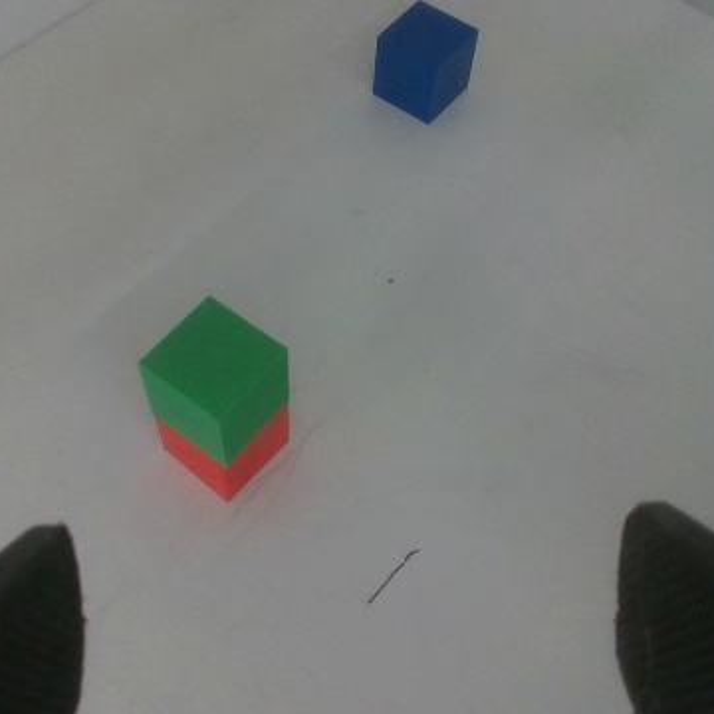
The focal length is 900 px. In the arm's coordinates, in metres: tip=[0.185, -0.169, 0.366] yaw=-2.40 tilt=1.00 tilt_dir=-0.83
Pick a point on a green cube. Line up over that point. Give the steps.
Green cube: pixel (215, 367)
Where the gripper would land: below the image
Gap right in the image ≈ -0.058 m
Gap up in the image ≈ 0.196 m
Image right, in the arm's axes = (cos(yaw), sin(yaw)) = (cos(-2.40), sin(-2.40)) = (-0.737, -0.675)
Image up, in the arm's axes = (-sin(yaw), cos(yaw)) = (0.675, -0.737)
Move = gap right × image right + gap up × image up = -0.058 × (-0.737, -0.675) + 0.196 × (0.675, -0.737) = (0.175, -0.105) m
Target = tip + move = (0.185, -0.169) + (0.175, -0.105) = (0.360, -0.274) m
Distance to move = √(0.175² + (-0.105)²) = 0.204 m
Already lined up (within 0.02 m)? 0.204 ≥ 0.02, so no
